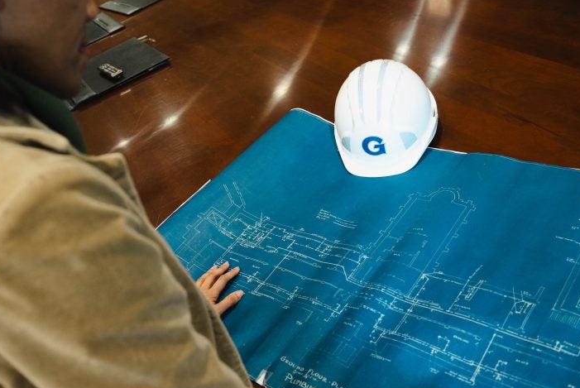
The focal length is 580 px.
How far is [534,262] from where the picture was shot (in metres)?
0.85

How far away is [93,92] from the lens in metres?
1.69

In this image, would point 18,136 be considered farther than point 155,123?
No

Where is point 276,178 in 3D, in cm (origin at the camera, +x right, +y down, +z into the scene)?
(-3, -3, 120)

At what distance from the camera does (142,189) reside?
1285mm

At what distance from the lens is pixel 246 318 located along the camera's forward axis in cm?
95

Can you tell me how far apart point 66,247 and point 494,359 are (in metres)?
0.57

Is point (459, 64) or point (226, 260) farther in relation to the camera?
point (459, 64)

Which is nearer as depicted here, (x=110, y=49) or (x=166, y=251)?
(x=166, y=251)

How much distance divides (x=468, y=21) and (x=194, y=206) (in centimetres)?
84

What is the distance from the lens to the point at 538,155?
3.38 feet

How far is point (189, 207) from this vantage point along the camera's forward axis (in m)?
1.20

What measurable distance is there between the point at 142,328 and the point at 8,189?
0.14 meters

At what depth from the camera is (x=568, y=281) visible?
802mm

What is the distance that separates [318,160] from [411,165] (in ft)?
0.67

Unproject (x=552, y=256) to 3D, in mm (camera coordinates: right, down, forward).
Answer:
(381, 90, 845)

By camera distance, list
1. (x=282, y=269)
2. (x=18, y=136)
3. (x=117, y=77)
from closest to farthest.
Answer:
(x=18, y=136)
(x=282, y=269)
(x=117, y=77)

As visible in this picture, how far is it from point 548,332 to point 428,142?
0.47 metres

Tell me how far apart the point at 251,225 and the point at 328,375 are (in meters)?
0.38

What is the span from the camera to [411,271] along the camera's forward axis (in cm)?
91

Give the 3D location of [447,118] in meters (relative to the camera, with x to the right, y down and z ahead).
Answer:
(0.32, -0.16, 1.19)

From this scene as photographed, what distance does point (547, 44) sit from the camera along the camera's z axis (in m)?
1.28

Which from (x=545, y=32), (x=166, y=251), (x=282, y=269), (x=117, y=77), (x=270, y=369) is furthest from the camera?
(x=117, y=77)
